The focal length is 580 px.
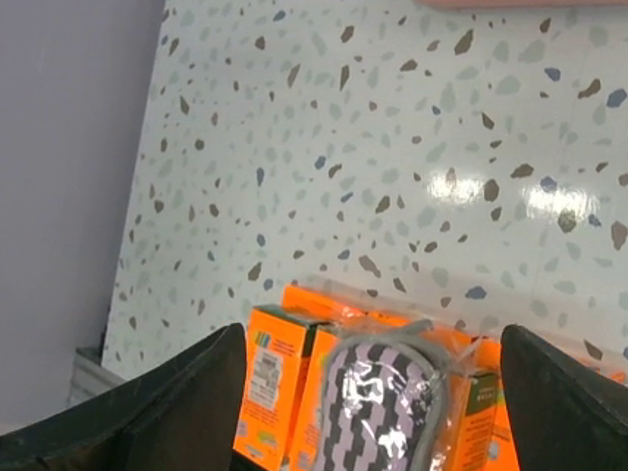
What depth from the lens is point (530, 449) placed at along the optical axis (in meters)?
0.115

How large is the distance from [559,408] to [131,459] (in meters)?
0.070

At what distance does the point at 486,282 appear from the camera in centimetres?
47.5

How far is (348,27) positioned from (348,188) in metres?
0.170

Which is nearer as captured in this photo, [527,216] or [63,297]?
[527,216]

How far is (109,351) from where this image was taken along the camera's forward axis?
0.839 metres

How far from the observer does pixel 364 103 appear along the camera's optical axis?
58.3 centimetres

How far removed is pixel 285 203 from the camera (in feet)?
2.099

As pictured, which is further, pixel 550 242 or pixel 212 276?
pixel 212 276

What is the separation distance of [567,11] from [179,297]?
538 millimetres

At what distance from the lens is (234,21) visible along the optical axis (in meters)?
0.731

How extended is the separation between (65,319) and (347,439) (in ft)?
2.026

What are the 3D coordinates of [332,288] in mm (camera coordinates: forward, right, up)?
(584, 19, -54)

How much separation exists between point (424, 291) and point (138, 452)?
17.56 inches

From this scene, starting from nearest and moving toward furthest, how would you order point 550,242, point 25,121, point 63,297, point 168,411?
point 168,411 → point 550,242 → point 25,121 → point 63,297

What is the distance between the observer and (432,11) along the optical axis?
0.542 metres

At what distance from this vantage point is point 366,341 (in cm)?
37.7

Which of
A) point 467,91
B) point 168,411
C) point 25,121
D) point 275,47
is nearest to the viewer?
point 168,411

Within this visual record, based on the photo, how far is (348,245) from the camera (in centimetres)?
57.6

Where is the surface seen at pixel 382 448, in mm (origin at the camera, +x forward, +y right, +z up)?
(355, 43, -134)

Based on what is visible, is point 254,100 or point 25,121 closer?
point 254,100

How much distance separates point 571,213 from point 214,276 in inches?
16.66

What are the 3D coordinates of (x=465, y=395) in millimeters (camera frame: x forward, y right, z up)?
(375, 102, -107)
